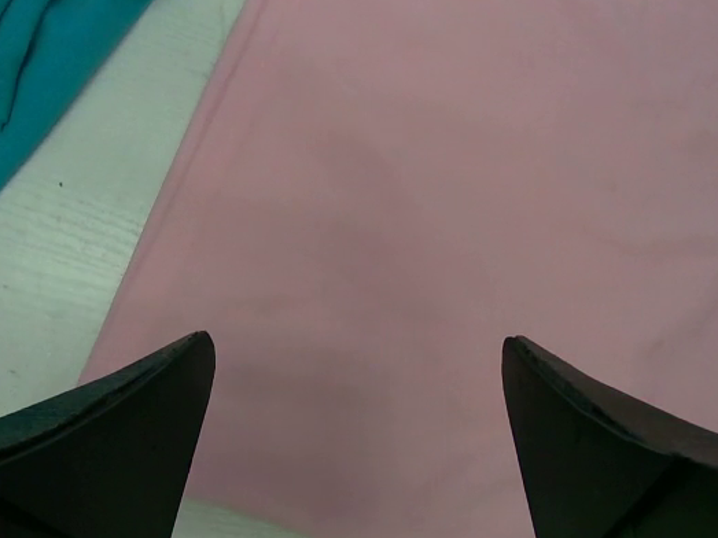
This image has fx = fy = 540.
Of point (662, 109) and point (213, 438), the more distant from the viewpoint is point (662, 109).
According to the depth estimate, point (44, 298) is 9.3in from the camera.
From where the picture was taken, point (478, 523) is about 11.1in away.
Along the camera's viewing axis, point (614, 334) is 12.4in out.
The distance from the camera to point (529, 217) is 12.0in.
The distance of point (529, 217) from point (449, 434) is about 5.1in.
